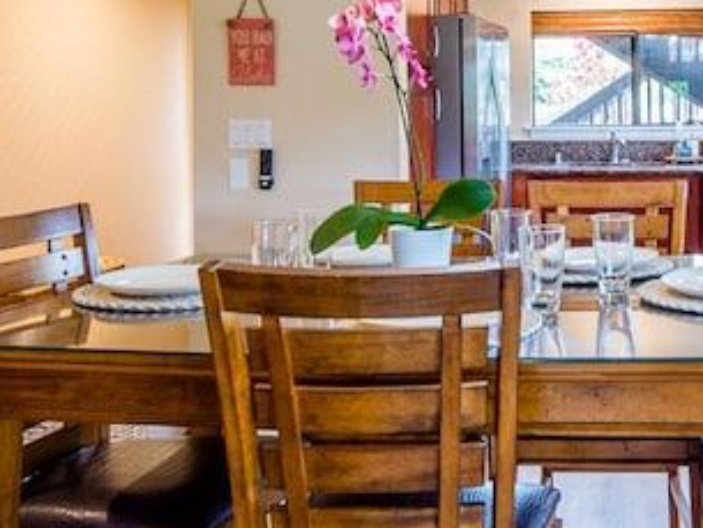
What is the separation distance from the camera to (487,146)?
448 centimetres

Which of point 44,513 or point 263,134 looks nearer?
point 44,513

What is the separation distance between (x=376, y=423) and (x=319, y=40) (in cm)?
259

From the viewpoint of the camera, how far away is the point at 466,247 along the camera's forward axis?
2.59m

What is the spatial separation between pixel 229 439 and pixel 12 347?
0.48 m

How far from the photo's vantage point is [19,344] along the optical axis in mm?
1594

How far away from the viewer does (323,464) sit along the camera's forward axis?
126cm

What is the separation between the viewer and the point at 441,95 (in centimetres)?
404

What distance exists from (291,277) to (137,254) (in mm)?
5354

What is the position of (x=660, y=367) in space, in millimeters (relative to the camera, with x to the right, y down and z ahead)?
(434, 146, 1342)

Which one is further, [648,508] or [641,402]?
[648,508]

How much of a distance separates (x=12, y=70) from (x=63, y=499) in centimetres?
370

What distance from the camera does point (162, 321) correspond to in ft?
5.74

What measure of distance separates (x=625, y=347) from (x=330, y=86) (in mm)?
2385

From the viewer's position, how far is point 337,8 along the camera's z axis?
3580 mm

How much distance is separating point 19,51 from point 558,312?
4.04 meters

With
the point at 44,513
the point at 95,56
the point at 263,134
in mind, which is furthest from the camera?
the point at 95,56

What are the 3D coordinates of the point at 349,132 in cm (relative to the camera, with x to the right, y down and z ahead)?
(-1, -49, 362)

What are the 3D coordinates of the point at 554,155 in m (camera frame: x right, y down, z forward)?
(1.34, -0.72, 6.31)

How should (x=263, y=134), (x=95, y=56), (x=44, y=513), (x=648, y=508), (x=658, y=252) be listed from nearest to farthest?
(x=44, y=513)
(x=658, y=252)
(x=648, y=508)
(x=263, y=134)
(x=95, y=56)

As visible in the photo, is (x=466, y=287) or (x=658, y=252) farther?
(x=658, y=252)

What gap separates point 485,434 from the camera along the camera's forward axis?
4.17 feet

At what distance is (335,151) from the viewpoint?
3.64m
